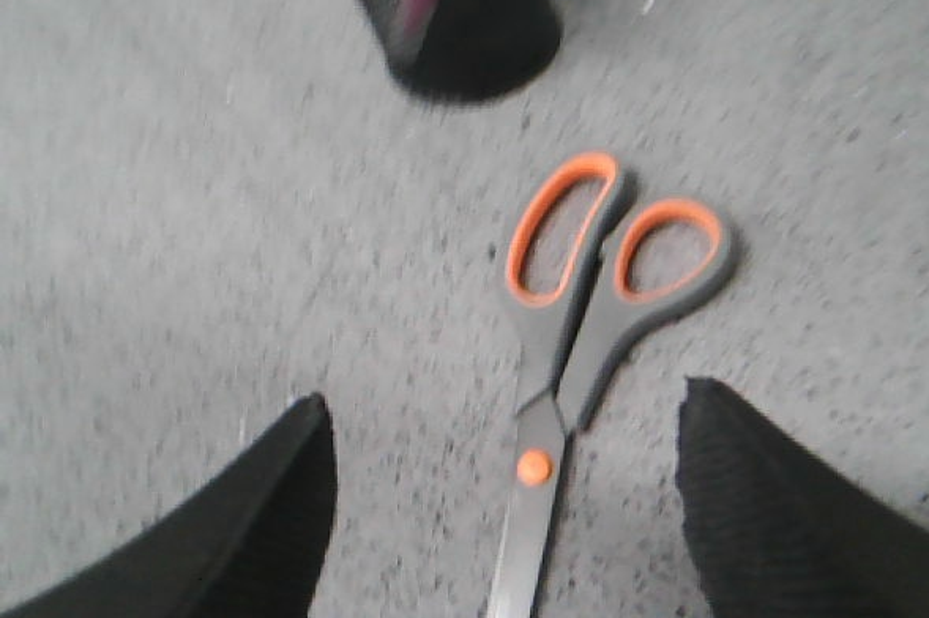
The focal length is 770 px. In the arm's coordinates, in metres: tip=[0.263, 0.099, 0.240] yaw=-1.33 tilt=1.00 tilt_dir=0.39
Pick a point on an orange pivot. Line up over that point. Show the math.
Orange pivot: pixel (533, 469)
Where the gripper would land: (622, 602)
Offset right in the image: about -0.021 m
Offset up in the image: about 0.036 m
Image right, in the arm's axes = (cos(yaw), sin(yaw)) = (cos(-1.33), sin(-1.33)) = (0.238, -0.971)
Image up, in the arm's axes = (-sin(yaw), cos(yaw)) = (0.971, 0.238)
Move = offset right * image right + offset up * image up = -0.021 * (0.238, -0.971) + 0.036 * (0.971, 0.238) = (0.030, 0.029) m
Target = tip + move = (0.263, 0.099) + (0.030, 0.029) = (0.293, 0.128) m
Length of the move = sqrt(0.030^2 + 0.029^2) = 0.042 m
Already lined up (within 0.02 m)? 0.042 >= 0.02, so no
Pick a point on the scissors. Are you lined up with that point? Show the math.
Scissors: pixel (579, 327)
Where the gripper would land: (622, 602)
Offset right in the image: about -0.003 m
Offset up in the image: about 0.082 m
Image right, in the arm's axes = (cos(yaw), sin(yaw)) = (cos(-1.33), sin(-1.33)) = (0.238, -0.971)
Image up, in the arm's axes = (-sin(yaw), cos(yaw)) = (0.971, 0.238)
Move = offset right * image right + offset up * image up = -0.003 * (0.238, -0.971) + 0.082 * (0.971, 0.238) = (0.079, 0.022) m
Target = tip + move = (0.263, 0.099) + (0.079, 0.022) = (0.342, 0.121) m
Length of the move = sqrt(0.079^2 + 0.022^2) = 0.082 m
Lined up (within 0.02 m)? 0.082 >= 0.02, so no
